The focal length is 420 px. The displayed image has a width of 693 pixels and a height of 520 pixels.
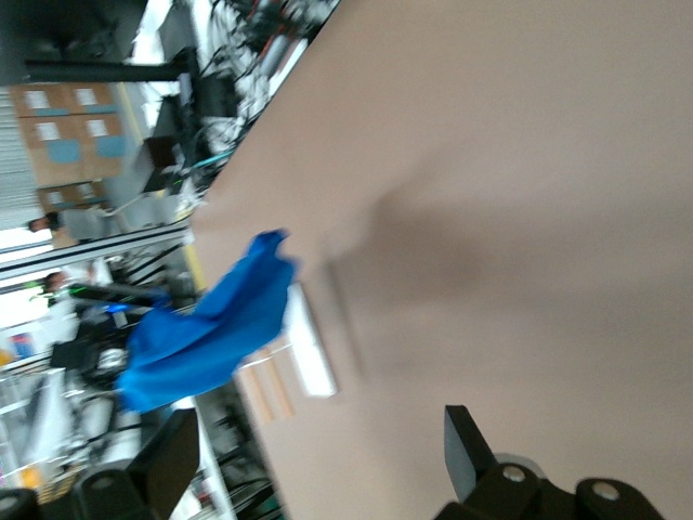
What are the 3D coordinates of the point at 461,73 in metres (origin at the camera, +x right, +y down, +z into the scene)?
(0.115, -0.193, 0.427)

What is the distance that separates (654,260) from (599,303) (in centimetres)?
6.1

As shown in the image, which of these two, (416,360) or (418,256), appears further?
(416,360)

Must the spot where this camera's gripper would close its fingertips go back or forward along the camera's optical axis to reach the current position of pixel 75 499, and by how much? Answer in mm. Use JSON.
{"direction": "back", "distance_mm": 66}

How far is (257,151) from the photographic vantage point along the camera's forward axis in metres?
0.803

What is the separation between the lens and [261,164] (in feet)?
2.625

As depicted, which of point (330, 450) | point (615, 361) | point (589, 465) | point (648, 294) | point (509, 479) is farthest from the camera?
point (330, 450)

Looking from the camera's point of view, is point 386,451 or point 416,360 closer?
point 416,360

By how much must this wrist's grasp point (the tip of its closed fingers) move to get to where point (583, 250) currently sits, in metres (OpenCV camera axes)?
(0.221, -0.070, 0.210)

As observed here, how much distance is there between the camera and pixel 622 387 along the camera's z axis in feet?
1.228

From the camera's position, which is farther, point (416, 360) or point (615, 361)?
point (416, 360)

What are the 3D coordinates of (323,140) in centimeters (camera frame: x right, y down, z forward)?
(-3.9, -18.3, 63.1)

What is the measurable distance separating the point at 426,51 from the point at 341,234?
290 millimetres

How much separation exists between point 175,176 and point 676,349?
40.67 inches

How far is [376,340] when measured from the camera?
2.137 feet

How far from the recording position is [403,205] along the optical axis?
1.766ft

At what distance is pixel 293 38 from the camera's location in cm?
61.8

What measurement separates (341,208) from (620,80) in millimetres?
393

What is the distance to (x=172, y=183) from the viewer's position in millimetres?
1079

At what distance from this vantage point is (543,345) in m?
0.433

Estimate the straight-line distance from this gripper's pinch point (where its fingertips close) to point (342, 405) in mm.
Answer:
659

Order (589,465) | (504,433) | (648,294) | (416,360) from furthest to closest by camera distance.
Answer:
(416,360), (504,433), (589,465), (648,294)

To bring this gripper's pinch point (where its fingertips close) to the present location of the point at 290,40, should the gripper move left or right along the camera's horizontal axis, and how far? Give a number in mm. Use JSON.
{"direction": "left", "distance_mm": 77}

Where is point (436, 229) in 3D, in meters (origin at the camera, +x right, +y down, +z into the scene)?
(0.106, -0.039, 0.505)

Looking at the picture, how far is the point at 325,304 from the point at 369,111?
345mm

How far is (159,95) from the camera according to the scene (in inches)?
43.49

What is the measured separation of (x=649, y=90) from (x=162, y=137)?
98.7cm
